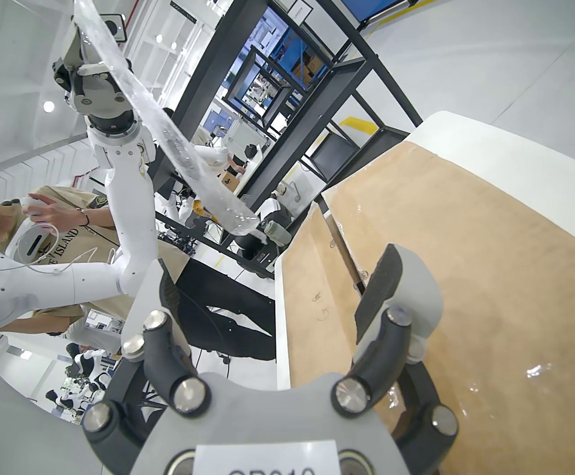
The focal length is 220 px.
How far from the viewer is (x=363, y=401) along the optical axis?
5.5cm

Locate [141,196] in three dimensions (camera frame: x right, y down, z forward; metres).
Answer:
(-0.292, -0.098, 0.453)

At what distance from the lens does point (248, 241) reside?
1562mm

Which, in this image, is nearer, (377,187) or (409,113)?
(377,187)

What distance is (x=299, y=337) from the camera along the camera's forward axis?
0.769ft

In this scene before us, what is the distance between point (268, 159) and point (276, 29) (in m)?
3.241

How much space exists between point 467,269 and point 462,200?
0.059 meters

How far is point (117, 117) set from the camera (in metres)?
0.289

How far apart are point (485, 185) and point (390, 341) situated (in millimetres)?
169

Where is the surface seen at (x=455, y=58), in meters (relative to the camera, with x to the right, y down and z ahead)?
(1.227, -1.283, 1.323)

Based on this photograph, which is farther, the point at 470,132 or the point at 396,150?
the point at 470,132

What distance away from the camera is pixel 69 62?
0.638ft

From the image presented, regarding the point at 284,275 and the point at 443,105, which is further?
the point at 443,105

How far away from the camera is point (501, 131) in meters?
0.309

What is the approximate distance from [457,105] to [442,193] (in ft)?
5.068

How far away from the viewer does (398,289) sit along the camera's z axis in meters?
0.076

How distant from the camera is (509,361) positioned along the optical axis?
0.324 ft

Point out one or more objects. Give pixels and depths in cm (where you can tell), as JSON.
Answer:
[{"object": "tape", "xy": [170, 135]}, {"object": "box", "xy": [449, 252], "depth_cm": 14.5}]
